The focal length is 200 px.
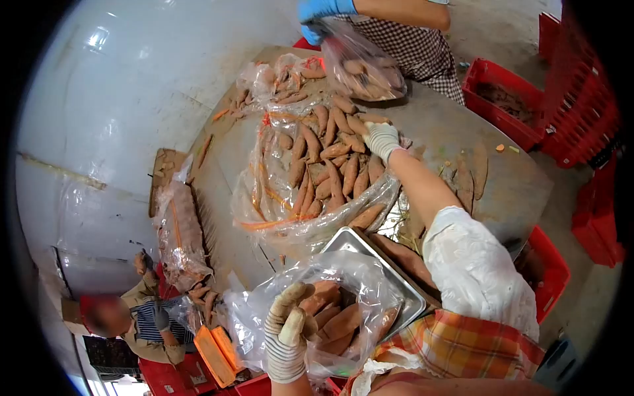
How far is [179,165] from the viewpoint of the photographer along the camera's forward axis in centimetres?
134.0

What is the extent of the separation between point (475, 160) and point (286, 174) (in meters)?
0.606

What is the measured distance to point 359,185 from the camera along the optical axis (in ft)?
1.732

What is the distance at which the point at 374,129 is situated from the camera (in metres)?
0.486

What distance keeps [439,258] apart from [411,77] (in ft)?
1.949

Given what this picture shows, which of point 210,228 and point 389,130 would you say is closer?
point 389,130

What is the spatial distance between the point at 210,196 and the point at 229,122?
17.67 inches

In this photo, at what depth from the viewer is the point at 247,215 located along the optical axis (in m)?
0.686

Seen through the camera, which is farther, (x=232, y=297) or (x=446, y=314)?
(x=232, y=297)

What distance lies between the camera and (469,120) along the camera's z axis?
17.13 inches

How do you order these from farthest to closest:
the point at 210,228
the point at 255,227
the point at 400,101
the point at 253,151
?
1. the point at 210,228
2. the point at 253,151
3. the point at 255,227
4. the point at 400,101

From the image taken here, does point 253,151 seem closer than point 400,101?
No

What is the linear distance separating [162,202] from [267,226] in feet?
2.490

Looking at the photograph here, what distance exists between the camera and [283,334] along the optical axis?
0.707 feet

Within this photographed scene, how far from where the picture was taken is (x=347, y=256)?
0.382 m

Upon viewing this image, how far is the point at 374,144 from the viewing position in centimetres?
47.7

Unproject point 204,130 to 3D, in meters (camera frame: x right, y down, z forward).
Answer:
(-0.839, -0.479, 1.218)

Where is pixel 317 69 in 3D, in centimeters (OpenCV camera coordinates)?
(-1.8, -57.2, 77.7)

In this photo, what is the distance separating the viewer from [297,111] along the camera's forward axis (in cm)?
75.1

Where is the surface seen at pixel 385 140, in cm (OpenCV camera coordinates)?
(15.3, -13.7, 46.2)

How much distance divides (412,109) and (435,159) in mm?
177

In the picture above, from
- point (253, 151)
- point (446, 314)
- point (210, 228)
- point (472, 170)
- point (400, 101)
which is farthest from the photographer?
point (210, 228)

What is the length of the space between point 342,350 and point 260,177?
0.633 m
